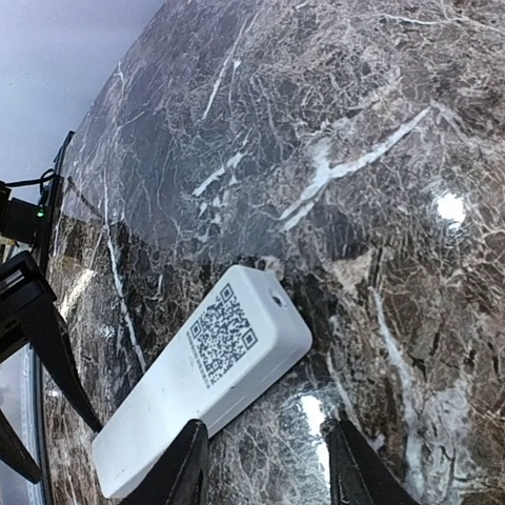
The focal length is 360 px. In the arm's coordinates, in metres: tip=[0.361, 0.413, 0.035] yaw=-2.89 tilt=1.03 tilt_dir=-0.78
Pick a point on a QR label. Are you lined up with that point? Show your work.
QR label: at (221, 336)
Where the gripper would land if it went straight down: (311, 430)
Offset right in the image ≈ -0.021 m
Offset up in the image ≈ 0.032 m
Image right, in the arm's axes = (cos(yaw), sin(yaw)) = (cos(-2.89), sin(-2.89)) = (-0.969, -0.249)
Image up, in the arm's axes = (-sin(yaw), cos(yaw)) = (0.249, -0.969)
Move = offset right × image right + offset up × image up = -0.021 × (-0.969, -0.249) + 0.032 × (0.249, -0.969) = (0.028, -0.026) m
New position = tip + move = (0.361, 0.413) + (0.028, -0.026) = (0.389, 0.387) m
Distance to move = √(0.028² + (-0.026)²) = 0.038 m
Lined up (within 0.02 m)? 0.038 ≥ 0.02, so no
